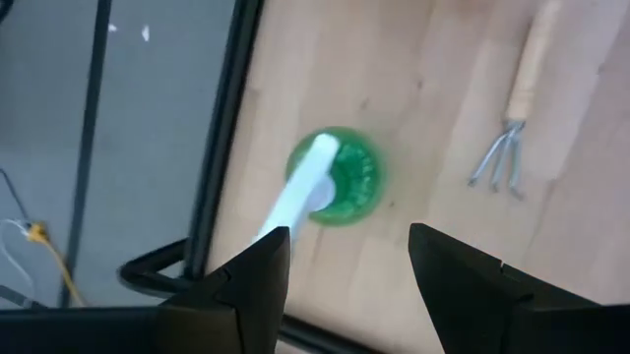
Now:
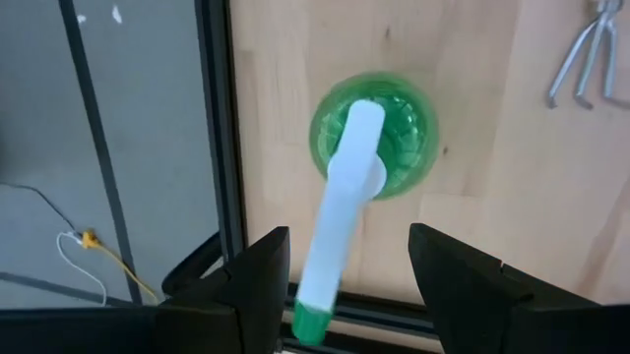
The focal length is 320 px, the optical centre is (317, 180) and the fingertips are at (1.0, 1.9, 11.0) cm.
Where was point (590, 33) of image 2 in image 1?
[503, 140]
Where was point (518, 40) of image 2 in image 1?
[456, 132]
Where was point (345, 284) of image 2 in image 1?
[287, 307]
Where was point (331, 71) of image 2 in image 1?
[316, 120]
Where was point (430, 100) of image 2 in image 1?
[385, 159]
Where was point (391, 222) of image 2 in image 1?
[338, 255]
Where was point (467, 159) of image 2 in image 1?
[407, 214]
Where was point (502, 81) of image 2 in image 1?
[441, 158]
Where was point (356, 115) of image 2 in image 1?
[319, 144]
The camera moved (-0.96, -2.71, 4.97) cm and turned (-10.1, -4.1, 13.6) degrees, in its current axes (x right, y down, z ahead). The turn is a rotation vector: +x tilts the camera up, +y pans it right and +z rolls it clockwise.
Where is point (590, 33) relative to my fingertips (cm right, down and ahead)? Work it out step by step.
In image 1: (503, 140)
Lens distortion: small
With the camera's turn undone = (503, 140) rotated by (10.1, 4.1, -13.6) degrees = (522, 27)
Shift in x = 522 - 590 = -68 px
Pixels from centre = 522 - 317 = 205 px
Depth = (focal length * move right - pixels from centre * move ahead) / shift = (320 * (-0.96) - 205 * 4.97) / (-68) = (-307.2 - 1018.85) / (-68) = -1326.05 / (-68) = 19.5 cm
Right of the camera ≈ 16.8 cm
Down from the camera ≈ -9.1 cm
From the fingertips = (right, down, depth) - fingertips = (16.8, -9.1, 19.5) - (1.0, 1.9, 11.0) = (15.8, -11.0, 8.5) cm
Is that point where the fingertips would close? no
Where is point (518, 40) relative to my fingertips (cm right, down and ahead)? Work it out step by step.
In image 1: (456, 132)
Lens distortion: small
With the camera's turn undone = (456, 132) rotated by (10.1, 4.1, -13.6) degrees = (469, 32)
Shift in x = 469 - 518 = -49 px
Pixels from centre = 469 - 317 = 152 px
Depth = (focal length * move right - pixels from centre * move ahead) / shift = (320 * (-0.96) - 152 * 4.97) / (-49) = (-307.2 - 755.44) / (-49) = -1062.64 / (-49) = 21.7 cm
Right of the camera ≈ 13.8 cm
Down from the camera ≈ -9.6 cm
From the fingertips = (right, down, depth) - fingertips = (13.8, -9.6, 21.7) - (1.0, 1.9, 11.0) = (12.8, -11.5, 10.7) cm
Is that point where the fingertips would close? no
